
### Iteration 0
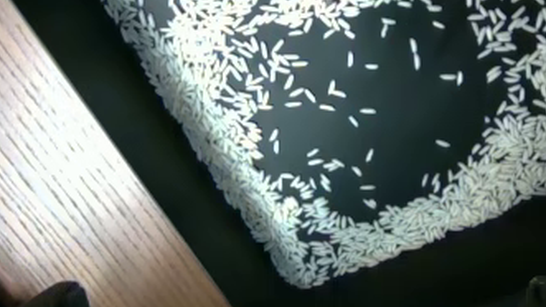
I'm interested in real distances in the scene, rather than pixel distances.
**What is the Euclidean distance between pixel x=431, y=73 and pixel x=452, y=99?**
roughly 1.5 cm


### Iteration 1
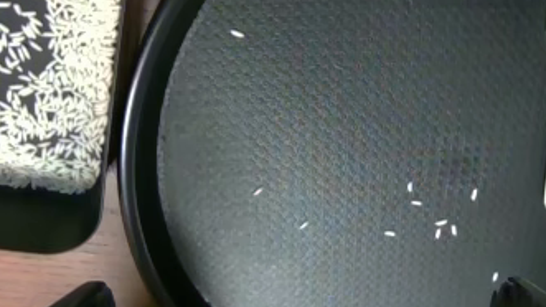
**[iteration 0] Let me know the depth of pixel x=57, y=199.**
roughly 26.7 cm

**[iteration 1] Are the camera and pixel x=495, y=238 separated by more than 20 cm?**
yes

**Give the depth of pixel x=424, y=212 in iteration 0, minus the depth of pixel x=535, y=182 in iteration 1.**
-5.6 cm

